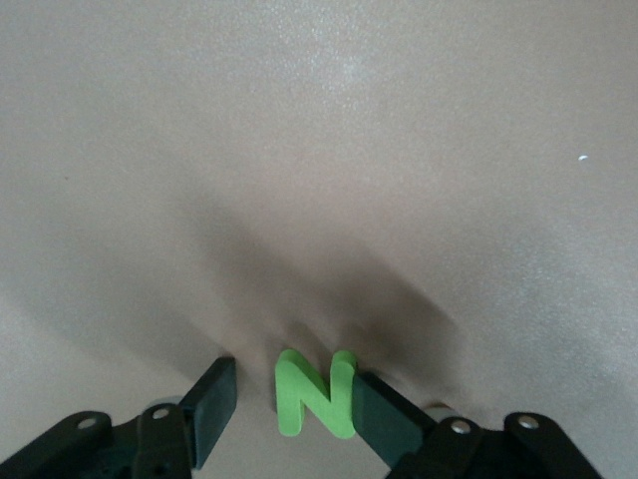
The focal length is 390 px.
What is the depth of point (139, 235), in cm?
14.5
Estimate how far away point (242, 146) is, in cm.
13.4
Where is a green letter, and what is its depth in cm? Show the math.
Position in the image: (300, 386)
Edge pixels: (276, 393), (350, 394)
Span in the image = sqrt((350 - 276)^2 + (394 - 393)^2) = 74 px
Real span: about 2.9 cm
Depth = focal length * real span / span in the image = 390 * 2.9 / 74 = 15.3 cm
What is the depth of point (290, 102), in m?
0.129
